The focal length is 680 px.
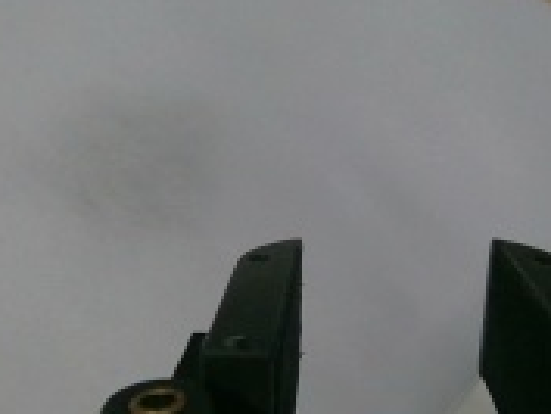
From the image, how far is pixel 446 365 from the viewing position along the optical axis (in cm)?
19.5

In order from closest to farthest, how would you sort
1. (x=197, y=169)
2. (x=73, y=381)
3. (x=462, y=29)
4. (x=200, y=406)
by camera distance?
(x=200, y=406), (x=73, y=381), (x=197, y=169), (x=462, y=29)

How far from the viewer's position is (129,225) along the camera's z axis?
8.68 inches

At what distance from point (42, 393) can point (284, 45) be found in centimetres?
14.8

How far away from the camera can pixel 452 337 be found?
199 millimetres

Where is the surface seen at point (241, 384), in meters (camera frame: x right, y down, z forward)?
(-0.004, 0.019, 0.073)

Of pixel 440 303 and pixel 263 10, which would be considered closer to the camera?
pixel 440 303

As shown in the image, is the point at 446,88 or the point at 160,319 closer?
the point at 160,319

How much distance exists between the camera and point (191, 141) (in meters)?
0.237

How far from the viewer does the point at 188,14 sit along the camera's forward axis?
0.877 ft

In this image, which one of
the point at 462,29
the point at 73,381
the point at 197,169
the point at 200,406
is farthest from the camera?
the point at 462,29

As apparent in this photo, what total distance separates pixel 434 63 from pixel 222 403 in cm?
20.6

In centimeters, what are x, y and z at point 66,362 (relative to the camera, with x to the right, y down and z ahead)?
(-6.0, 4.5, 19.8)

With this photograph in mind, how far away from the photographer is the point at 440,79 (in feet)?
0.819

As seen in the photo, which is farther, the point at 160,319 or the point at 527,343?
the point at 160,319

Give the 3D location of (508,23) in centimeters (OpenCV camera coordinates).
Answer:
(9.2, -7.2, 26.4)

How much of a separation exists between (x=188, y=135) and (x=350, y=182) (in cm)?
5.8

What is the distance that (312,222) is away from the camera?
220mm

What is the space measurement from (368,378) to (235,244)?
0.060m

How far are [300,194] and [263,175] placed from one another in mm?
14

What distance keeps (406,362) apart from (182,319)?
6.8 cm

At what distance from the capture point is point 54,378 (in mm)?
196

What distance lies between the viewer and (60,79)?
251 mm
